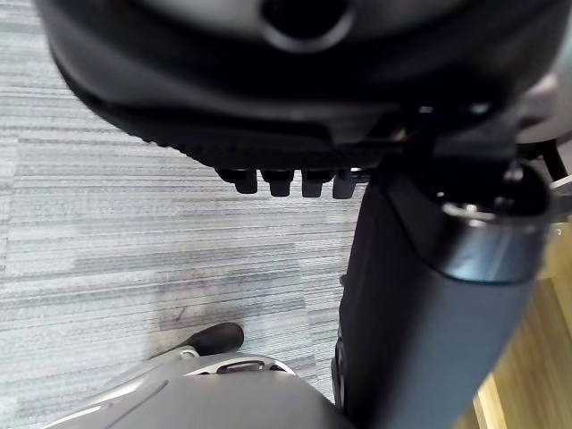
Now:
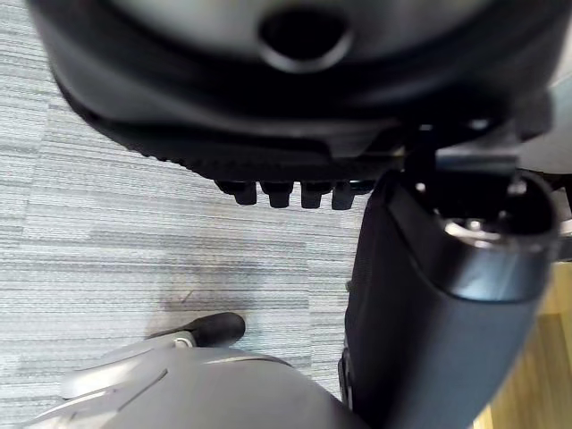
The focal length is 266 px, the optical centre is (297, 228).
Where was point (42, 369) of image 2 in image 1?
[42, 408]
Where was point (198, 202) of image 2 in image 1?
[180, 217]
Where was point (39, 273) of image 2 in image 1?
[27, 310]
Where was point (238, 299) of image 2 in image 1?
[233, 309]
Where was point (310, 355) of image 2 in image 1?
[313, 354]
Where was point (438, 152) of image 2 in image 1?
moved
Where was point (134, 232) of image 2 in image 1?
[119, 256]
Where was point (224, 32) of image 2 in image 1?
moved
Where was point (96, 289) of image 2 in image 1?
[87, 318]
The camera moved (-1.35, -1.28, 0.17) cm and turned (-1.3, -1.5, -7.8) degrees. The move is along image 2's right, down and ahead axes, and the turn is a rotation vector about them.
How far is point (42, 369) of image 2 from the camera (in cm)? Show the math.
Same point in image 1: (42, 408)
Lens distortion: too large to triangulate
Depth ≈ 42.6 cm
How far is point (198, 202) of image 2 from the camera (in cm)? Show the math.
Same point in image 1: (180, 217)
Lens distortion: small
With the camera's turn undone = (180, 217) rotated by (1.3, 1.5, 7.8) degrees = (191, 196)
Shift in x = 191 − 198 = -7 px, too small to triangulate
Depth ≈ 55.0 cm
